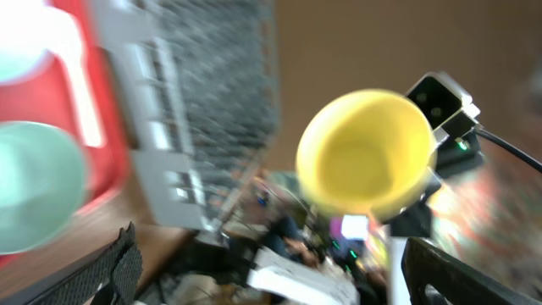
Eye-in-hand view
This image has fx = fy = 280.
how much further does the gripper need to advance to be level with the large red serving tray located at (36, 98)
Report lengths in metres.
About 0.215 m along the axis.
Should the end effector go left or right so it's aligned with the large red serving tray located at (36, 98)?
Left, I think.
